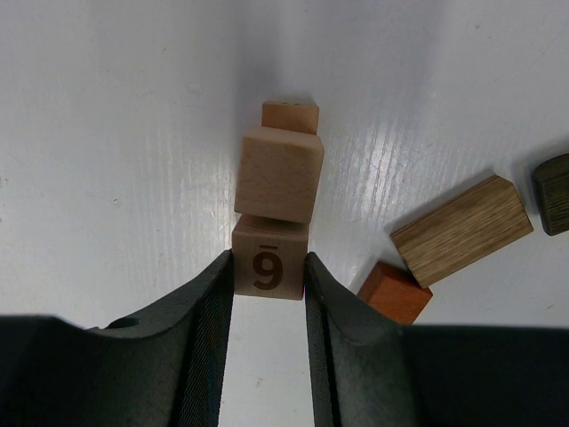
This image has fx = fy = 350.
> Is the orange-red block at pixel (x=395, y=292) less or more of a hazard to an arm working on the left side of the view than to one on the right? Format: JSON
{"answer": "less"}
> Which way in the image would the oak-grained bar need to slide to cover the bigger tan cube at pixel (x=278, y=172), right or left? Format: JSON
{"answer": "left"}
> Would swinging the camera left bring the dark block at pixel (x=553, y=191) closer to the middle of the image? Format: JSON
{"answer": "no"}
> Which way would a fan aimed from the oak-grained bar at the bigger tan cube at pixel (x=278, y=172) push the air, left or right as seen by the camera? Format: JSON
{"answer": "left"}
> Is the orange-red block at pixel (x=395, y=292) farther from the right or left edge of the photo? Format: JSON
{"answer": "left"}
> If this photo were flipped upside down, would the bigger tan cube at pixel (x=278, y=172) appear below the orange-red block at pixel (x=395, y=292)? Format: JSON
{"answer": "yes"}
